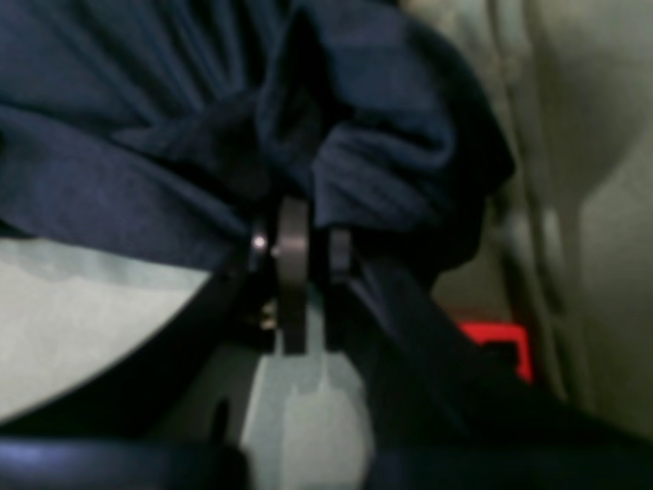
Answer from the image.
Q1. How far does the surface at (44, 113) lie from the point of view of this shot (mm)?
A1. 145

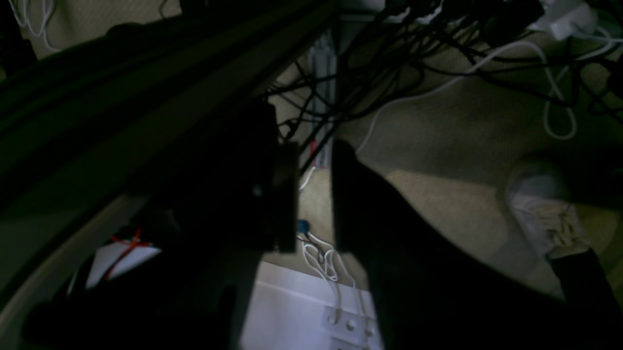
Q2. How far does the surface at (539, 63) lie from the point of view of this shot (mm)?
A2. 550

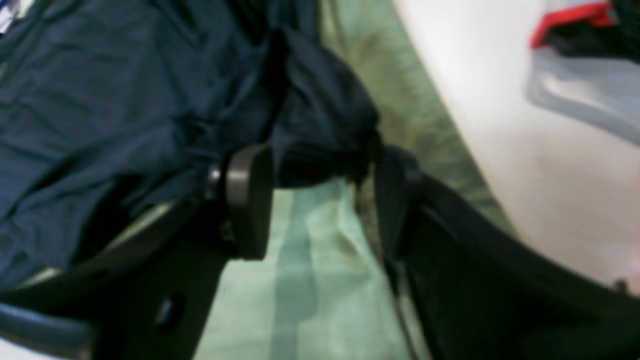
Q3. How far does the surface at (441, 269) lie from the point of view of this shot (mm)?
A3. 73

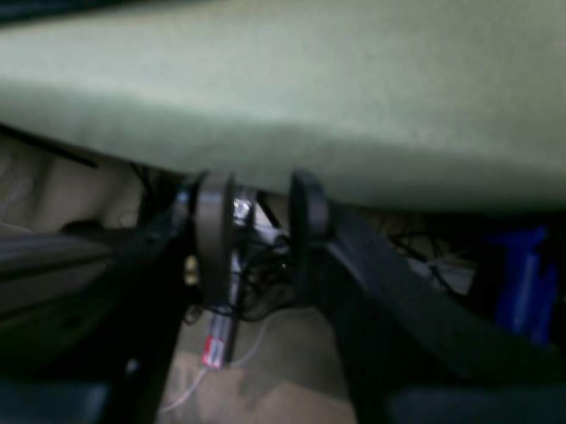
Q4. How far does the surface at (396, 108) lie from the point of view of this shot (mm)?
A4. 123

